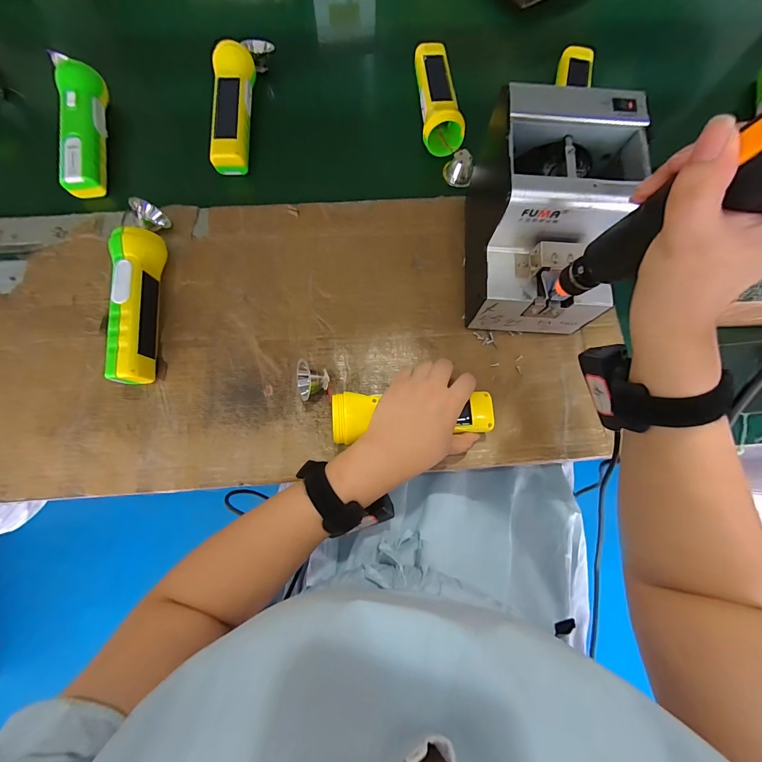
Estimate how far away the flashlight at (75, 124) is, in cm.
44.8
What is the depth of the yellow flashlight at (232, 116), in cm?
44.9
